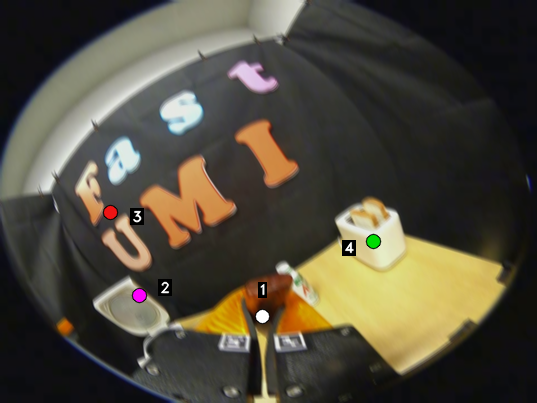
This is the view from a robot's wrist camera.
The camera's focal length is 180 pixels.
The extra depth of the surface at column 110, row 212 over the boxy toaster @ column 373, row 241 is 28cm.
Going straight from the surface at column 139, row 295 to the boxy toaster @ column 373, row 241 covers 71cm.
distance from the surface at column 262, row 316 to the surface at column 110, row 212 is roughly 97cm
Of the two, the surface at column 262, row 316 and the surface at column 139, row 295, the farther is the surface at column 139, row 295.
